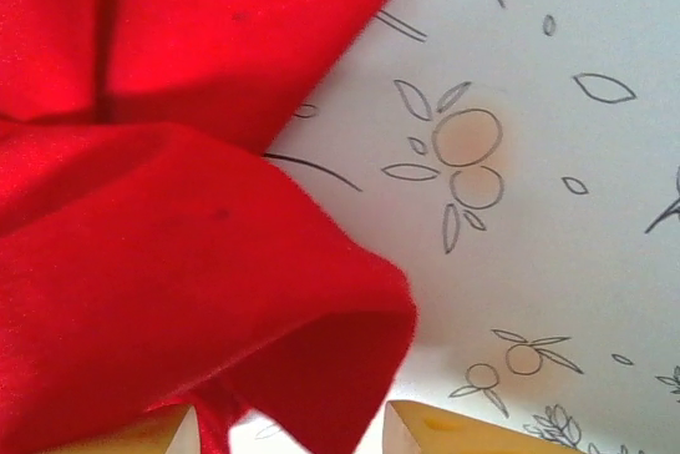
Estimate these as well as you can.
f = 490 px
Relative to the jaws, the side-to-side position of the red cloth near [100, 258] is 4 centimetres left.
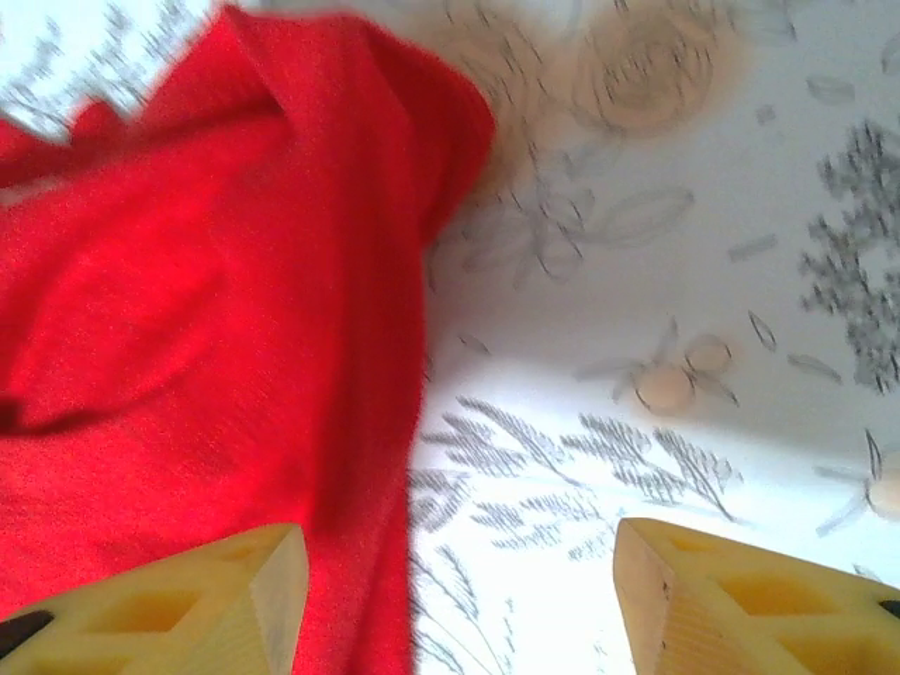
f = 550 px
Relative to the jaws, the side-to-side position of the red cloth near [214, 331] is 5 centimetres left.
